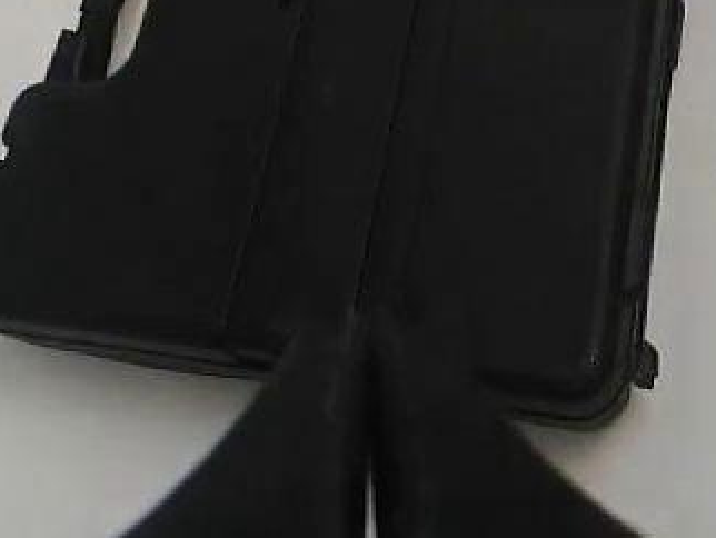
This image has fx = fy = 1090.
does point (341, 425) exceed 5 cm in distance from the camera
Format: JSON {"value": true}
Estimate the real-world distance between the case seen at (376, 12) and point (441, 5). Measure in centimetres. Format: JSON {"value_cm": 2.1}
how far between point (341, 425) and point (699, 381)
Measure in centimetres. Format: JSON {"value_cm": 27.7}
How far away does the case seen at (376, 12) sit from the point where this was shot, in centimetres? Format: JSON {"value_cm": 34.7}
What depth would a depth sensor at the camera report for point (448, 483), in centimetres? Format: JSON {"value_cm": 8.2}
how far between point (448, 483) and point (259, 430)
Measure in centimetres. Format: JSON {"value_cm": 1.7}
